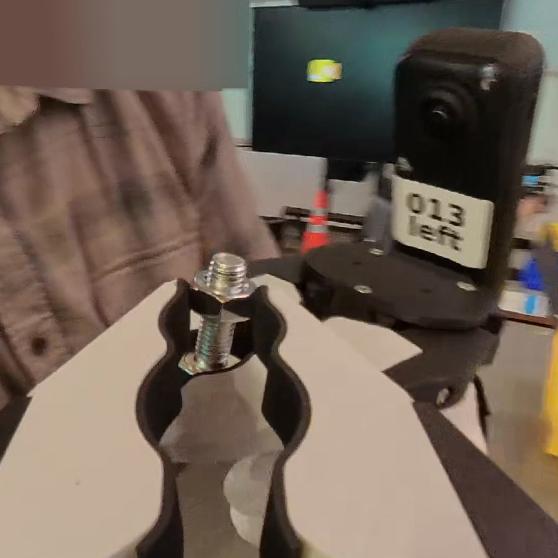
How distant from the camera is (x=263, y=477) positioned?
6.19 inches

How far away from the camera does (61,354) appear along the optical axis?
0.34 m

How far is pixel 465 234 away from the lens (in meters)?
0.22

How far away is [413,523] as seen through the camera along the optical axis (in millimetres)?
72

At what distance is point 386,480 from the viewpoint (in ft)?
0.26

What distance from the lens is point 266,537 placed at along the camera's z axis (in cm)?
7.8

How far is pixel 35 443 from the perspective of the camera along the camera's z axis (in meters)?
0.08

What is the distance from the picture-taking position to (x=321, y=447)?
0.08 metres
